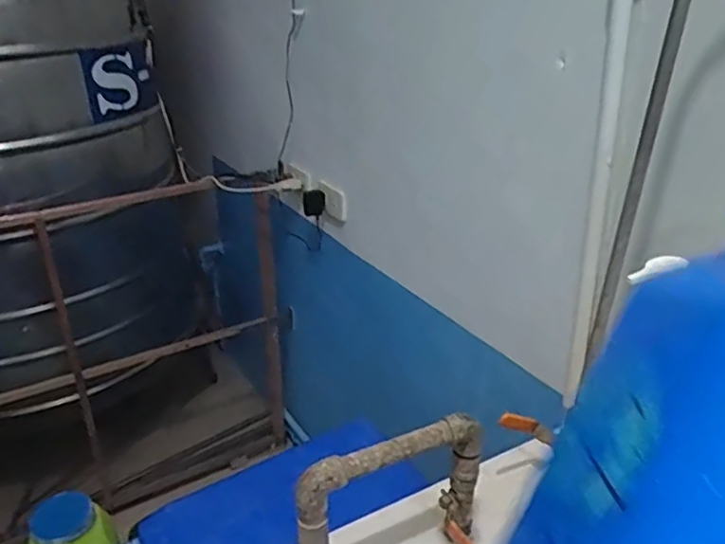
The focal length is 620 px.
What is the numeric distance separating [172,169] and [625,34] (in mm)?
1507

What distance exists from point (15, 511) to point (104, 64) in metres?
1.187

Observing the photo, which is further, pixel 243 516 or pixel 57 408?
pixel 57 408

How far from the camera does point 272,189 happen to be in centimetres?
147.4

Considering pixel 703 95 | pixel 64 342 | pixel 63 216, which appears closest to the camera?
pixel 703 95

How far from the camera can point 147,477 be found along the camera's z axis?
173.8 centimetres

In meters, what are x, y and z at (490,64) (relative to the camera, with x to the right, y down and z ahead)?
(0.198, -0.321, 0.969)

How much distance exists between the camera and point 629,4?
65.2 centimetres

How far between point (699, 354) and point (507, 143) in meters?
0.839

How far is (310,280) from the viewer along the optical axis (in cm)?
170.2

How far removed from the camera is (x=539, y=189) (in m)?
1.077

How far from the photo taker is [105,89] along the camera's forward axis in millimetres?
1400

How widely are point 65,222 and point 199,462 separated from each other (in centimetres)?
82.1

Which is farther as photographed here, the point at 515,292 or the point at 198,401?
the point at 198,401

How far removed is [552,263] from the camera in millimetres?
1168

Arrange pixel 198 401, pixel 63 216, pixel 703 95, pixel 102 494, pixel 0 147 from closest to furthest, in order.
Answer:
1. pixel 703 95
2. pixel 0 147
3. pixel 63 216
4. pixel 102 494
5. pixel 198 401

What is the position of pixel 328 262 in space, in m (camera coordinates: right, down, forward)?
(-0.085, -0.023, 1.563)

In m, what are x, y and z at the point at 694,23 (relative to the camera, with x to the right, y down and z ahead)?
(0.310, -0.233, 0.584)

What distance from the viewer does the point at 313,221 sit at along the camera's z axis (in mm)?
1441

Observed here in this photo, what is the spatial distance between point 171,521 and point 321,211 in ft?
2.484

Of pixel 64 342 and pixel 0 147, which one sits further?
pixel 64 342

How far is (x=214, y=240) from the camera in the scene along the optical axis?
205.6 cm

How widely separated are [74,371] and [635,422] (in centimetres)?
149.9
